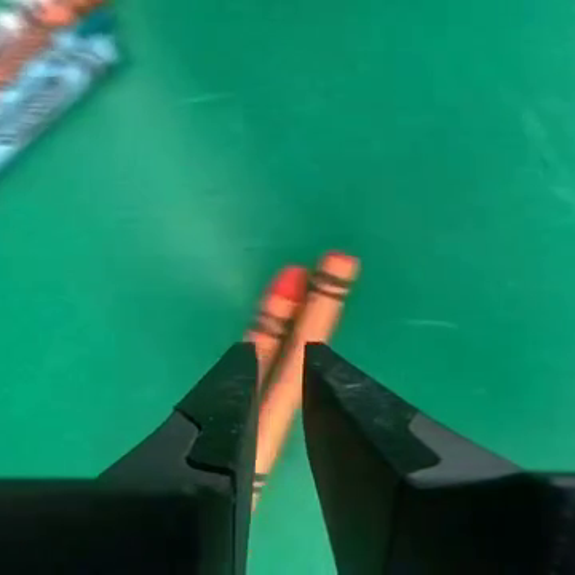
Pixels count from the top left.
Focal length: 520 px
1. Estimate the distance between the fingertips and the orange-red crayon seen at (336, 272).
5 cm.
